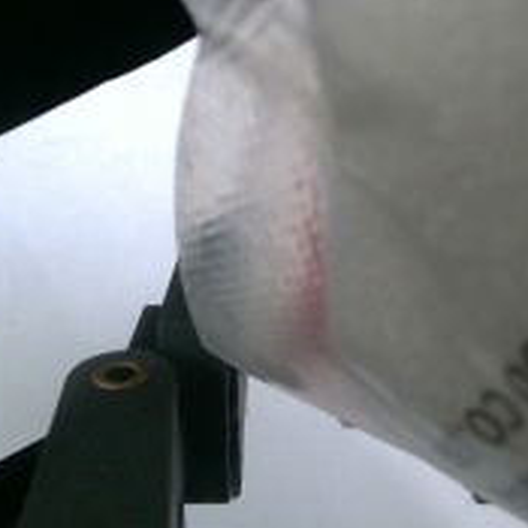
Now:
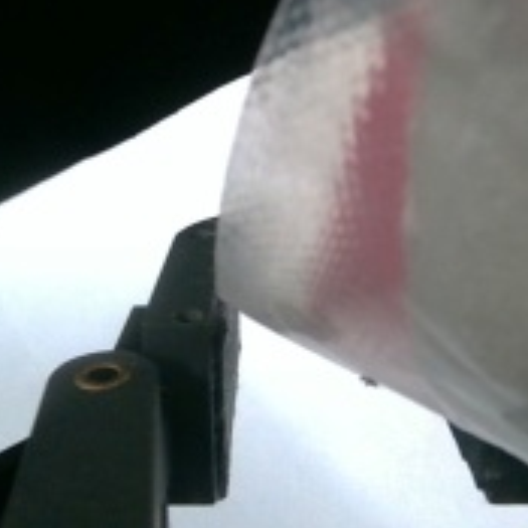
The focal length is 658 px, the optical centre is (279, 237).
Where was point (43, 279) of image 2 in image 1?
[62, 203]
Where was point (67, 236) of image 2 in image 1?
[87, 160]
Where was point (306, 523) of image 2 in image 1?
[331, 465]
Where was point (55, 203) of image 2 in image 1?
[74, 124]
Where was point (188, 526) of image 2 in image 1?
hidden
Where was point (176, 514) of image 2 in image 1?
hidden
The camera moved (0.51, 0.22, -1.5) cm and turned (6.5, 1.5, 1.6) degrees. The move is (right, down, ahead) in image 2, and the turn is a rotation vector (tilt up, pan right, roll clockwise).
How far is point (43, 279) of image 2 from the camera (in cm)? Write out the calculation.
Match in image 1: (62, 203)
Lens distortion: small
Corrected for the turn = (62, 203) rotated by (-6.5, -1.5, -1.6) degrees = (43, 284)
Disparity in y = 284 - 279 = 5 px, too small to triangulate
Depth ≈ 35.6 cm
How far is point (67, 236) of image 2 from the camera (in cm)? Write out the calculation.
Match in image 1: (87, 160)
Lens distortion: small
Corrected for the turn = (87, 160) rotated by (-6.5, -1.5, -1.6) degrees = (68, 240)
Disparity in y = 240 - 236 = 4 px, too small to triangulate
Depth ≈ 38.1 cm
